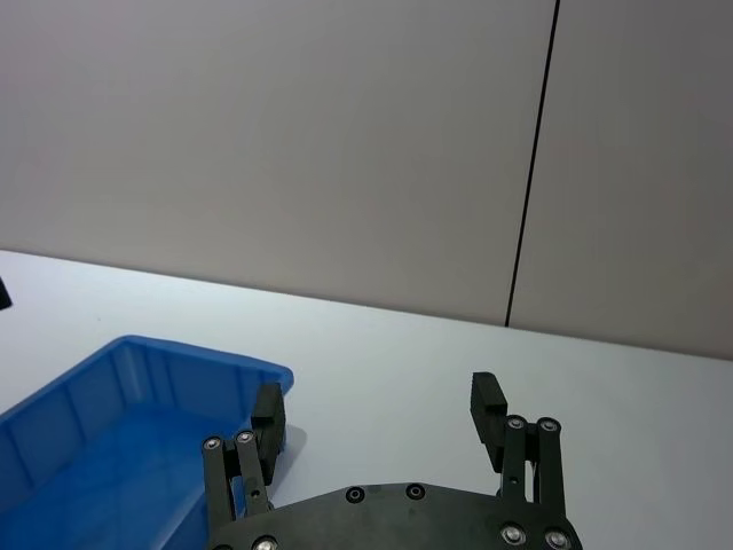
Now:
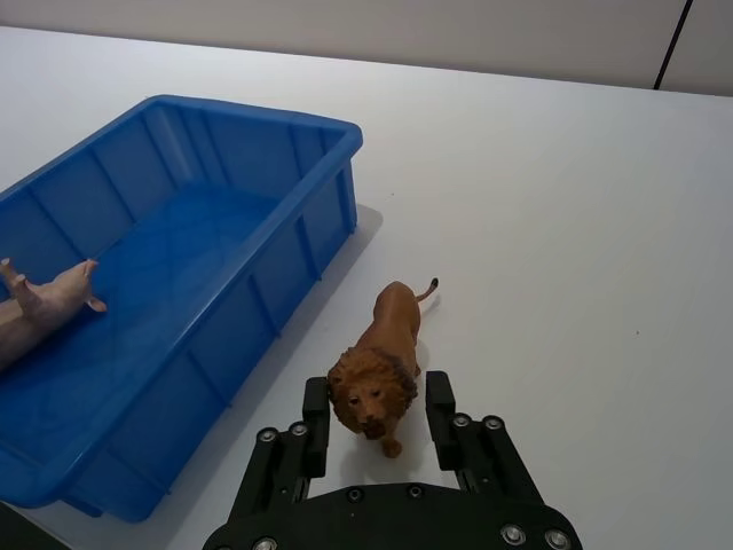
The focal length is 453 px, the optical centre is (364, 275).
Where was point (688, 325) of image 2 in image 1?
hidden
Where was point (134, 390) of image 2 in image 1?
out of view
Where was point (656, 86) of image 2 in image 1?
[507, 323]
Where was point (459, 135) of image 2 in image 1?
[367, 362]
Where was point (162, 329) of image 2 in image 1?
out of view
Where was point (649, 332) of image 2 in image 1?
hidden
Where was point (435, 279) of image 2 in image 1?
hidden
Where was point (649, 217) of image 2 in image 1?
hidden
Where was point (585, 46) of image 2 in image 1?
[455, 295]
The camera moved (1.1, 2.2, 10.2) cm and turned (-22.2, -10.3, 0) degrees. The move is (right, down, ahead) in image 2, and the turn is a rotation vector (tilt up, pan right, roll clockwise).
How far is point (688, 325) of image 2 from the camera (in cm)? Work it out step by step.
In image 1: hidden, so can't triangulate
Estimated depth ≈ 24.3 cm
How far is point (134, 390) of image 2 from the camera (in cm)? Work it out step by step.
In image 1: out of view, so can't triangulate
Estimated depth ≈ 16.8 cm
